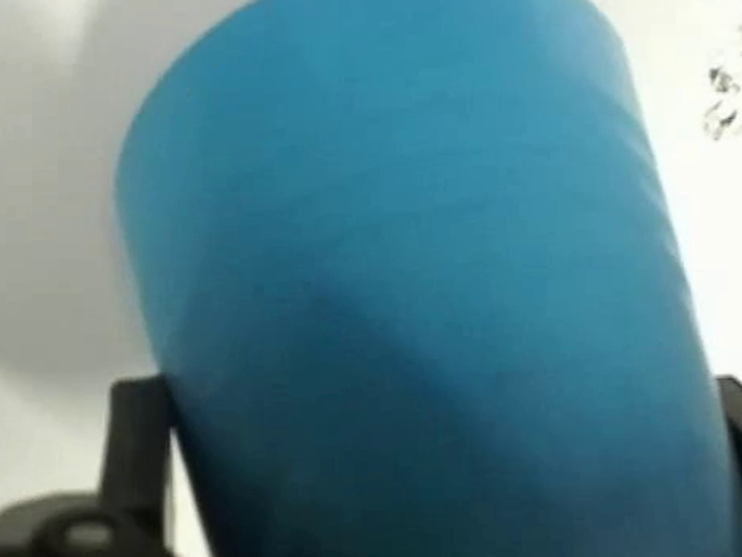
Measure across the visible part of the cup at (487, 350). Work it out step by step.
Physical span ≈ 6.4 cm
Opposite edges: (181, 436), (689, 294)
Apparent span = √((689 - 181)² + (436 - 294)²) = 527 px
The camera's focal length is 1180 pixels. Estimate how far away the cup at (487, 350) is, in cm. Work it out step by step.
Distance from the camera = focal length × physical span / apparent span = 1180 × 6.4 / 527 = 14.3 cm
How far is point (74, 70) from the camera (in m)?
0.187
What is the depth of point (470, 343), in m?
0.128
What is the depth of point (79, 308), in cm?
22.3
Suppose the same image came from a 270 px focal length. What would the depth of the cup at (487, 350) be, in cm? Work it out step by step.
Distance from the camera = focal length × physical span / apparent span = 270 × 6.4 / 527 = 3.3 cm
